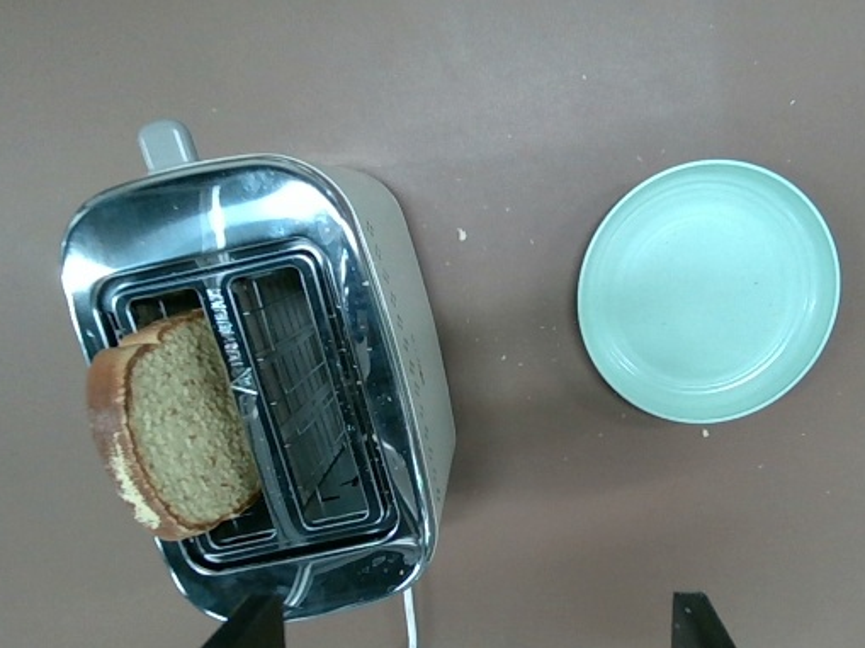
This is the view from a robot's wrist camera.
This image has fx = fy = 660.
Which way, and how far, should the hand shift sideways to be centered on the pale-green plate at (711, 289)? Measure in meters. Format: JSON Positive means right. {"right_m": 0.16}
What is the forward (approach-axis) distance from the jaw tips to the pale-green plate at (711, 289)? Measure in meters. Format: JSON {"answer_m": 0.36}
